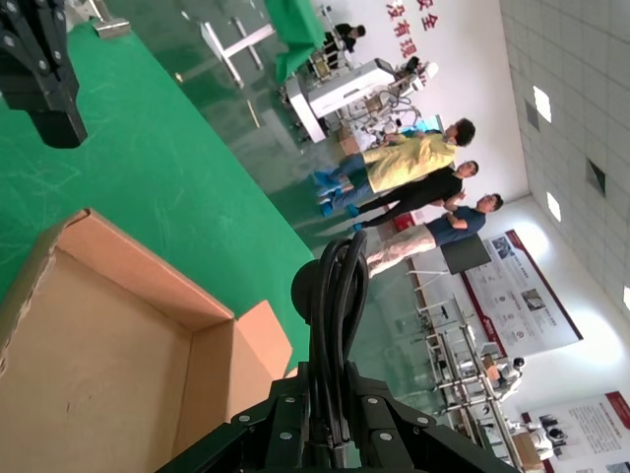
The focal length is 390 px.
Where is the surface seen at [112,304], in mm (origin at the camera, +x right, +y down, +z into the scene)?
(-177, 58, 333)

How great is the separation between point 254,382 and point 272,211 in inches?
15.98

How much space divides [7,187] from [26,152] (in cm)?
4.5

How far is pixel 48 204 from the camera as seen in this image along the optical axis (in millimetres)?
325

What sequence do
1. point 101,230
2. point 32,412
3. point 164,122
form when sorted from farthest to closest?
point 164,122 → point 101,230 → point 32,412

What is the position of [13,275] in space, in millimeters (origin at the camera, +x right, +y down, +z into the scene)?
(-218, 27, 274)

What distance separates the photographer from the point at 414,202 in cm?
360.0

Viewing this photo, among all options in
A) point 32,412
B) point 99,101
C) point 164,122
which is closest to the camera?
point 32,412

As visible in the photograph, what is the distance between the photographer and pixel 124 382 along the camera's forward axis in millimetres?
315

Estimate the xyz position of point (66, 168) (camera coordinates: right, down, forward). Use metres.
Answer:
(-0.236, -0.065, 0.360)

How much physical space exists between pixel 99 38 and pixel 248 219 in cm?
32.4

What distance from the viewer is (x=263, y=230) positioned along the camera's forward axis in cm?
69.3

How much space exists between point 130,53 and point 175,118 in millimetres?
103

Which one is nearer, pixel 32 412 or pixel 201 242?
pixel 32 412

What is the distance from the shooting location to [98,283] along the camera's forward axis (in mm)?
328

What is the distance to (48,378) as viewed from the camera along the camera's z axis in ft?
0.87

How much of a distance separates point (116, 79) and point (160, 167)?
124 mm

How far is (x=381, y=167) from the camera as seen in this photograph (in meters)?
3.26

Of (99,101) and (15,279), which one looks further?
(99,101)

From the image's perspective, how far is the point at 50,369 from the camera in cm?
26.8

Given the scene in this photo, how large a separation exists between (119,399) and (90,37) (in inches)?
17.04

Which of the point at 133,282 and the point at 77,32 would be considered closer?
the point at 133,282

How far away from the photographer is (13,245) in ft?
0.93
